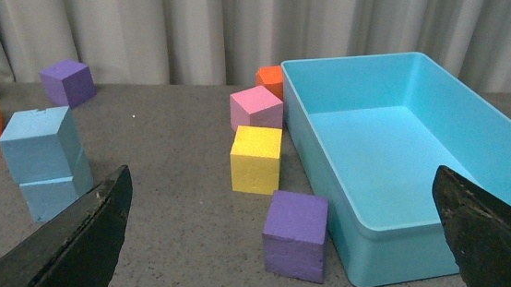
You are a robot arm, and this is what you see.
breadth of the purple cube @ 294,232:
2.3 inches.
